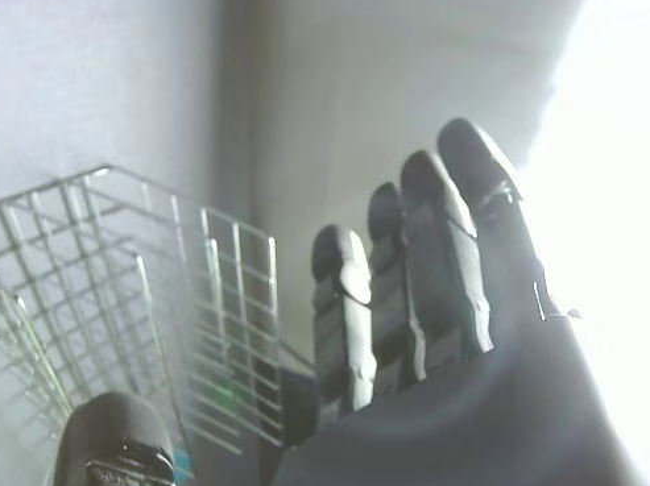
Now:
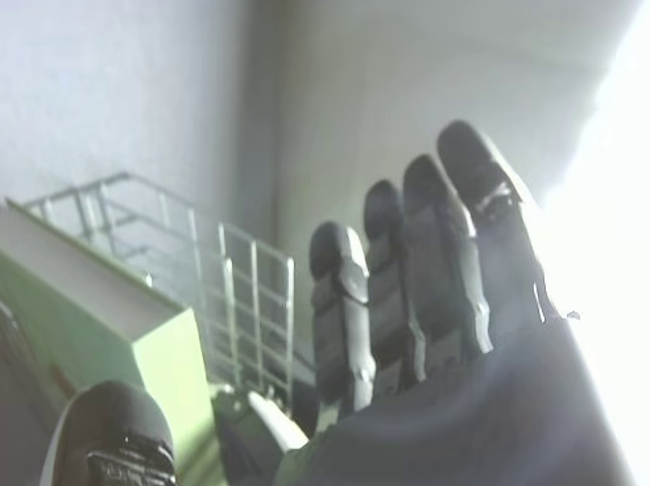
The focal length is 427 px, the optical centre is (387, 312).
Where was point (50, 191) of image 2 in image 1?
[36, 184]
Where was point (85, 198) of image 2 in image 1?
[69, 189]
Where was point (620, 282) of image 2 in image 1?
[584, 255]
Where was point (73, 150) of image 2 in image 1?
[57, 143]
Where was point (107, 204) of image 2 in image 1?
[91, 194]
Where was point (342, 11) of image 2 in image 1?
[310, 3]
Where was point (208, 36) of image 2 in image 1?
[183, 30]
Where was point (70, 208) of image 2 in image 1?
[56, 200]
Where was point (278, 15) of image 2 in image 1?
[249, 9]
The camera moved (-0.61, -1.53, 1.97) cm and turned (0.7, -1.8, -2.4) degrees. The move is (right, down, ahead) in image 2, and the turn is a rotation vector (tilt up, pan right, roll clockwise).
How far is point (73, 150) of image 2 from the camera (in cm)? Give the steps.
Match in image 1: (57, 143)
Lens distortion: small
Without the rotation = (57, 143) rotated by (-0.7, 1.8, 2.4) degrees = (86, 140)
Disparity in x = 86 - 73 = 13 px
Pixels from centre = 86 - 387 = -301 px
Depth = (focal length * move right - pixels from centre * move ahead) / disparity = (427 * (-0.61) - (-301) * 1.97) / 13 = (-260.47 - (-592.97)) / 13 = 332.5 / 13 = 25.6 cm
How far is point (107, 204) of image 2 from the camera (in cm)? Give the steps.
Match in image 1: (91, 194)
Lens distortion: small
Without the rotation = (91, 194) rotated by (-0.7, 1.8, 2.4) degrees = (116, 190)
Disparity in y = 190 - 204 = -14 px
Pixels from centre = 190 - 312 = -122 px
Depth = (focal length * move down - pixels from centre * move ahead) / disparity = (427 * (-1.53) - (-122) * 1.97) / (-14) = (-653.31 - (-240.34)) / (-14) = -412.97 / (-14) = 29.5 cm
